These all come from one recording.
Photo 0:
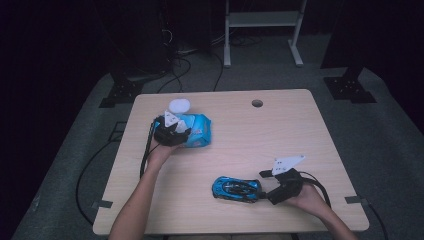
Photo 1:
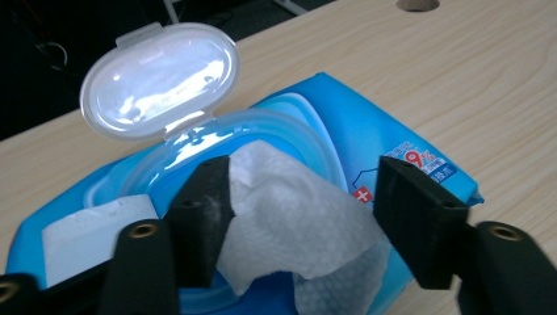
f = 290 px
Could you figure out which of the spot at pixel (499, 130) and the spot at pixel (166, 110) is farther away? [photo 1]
spot at pixel (499, 130)

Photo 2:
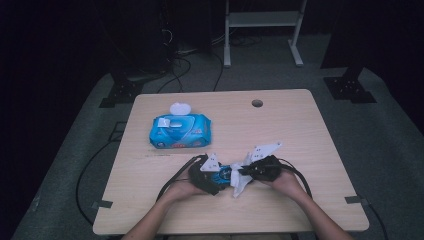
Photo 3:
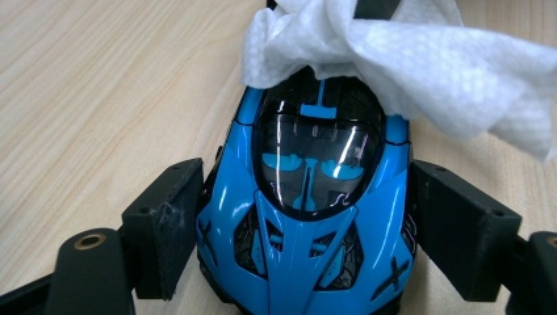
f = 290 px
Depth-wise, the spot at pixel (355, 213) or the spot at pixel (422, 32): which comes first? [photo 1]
spot at pixel (355, 213)

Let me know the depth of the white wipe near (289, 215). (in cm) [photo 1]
8.5

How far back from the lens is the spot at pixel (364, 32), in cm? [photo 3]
7.1

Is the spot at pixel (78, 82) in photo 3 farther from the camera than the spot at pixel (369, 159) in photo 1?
Yep.

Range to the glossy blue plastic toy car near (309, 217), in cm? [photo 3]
7.6

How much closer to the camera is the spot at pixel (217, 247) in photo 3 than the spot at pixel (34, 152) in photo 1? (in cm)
20.0

